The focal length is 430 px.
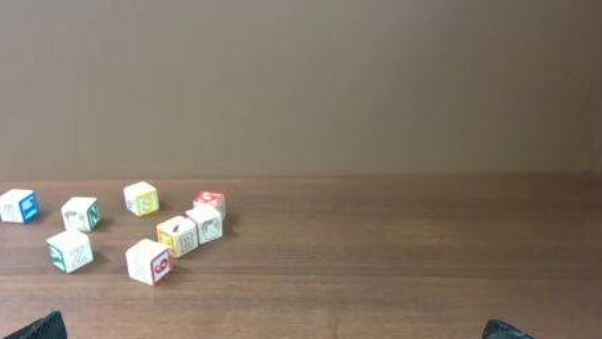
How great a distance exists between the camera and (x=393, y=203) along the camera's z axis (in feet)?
1.862

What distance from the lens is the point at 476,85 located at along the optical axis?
61.8 centimetres

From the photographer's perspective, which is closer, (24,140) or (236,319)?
(236,319)

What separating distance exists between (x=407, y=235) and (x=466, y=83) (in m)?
0.253

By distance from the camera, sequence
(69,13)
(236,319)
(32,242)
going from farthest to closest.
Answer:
(69,13) > (32,242) > (236,319)

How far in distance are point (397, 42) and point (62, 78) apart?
1.484ft

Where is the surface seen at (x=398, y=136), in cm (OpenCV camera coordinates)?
(14.2, -4.8, 63.9)

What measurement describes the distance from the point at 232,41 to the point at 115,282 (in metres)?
0.334

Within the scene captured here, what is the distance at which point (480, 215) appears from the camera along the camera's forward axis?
547 mm

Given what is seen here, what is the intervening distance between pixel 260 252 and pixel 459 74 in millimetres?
375

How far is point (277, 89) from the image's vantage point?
59.4 centimetres

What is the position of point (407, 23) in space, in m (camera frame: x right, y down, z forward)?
(0.139, -0.191, 0.575)

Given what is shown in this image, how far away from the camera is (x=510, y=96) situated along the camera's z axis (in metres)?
0.629

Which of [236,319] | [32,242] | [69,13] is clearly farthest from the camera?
[69,13]

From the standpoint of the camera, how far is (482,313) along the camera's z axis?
378 millimetres

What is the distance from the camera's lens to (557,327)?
36.5cm

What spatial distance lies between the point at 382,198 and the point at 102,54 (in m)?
0.420

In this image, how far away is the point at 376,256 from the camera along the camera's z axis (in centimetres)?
45.5

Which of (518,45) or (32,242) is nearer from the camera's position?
(32,242)

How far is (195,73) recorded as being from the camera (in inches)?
22.59

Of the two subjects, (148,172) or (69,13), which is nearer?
(69,13)

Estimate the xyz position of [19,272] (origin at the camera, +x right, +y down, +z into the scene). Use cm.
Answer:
(-28.4, 10.4, 40.7)

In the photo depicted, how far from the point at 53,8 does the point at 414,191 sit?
53.1 cm
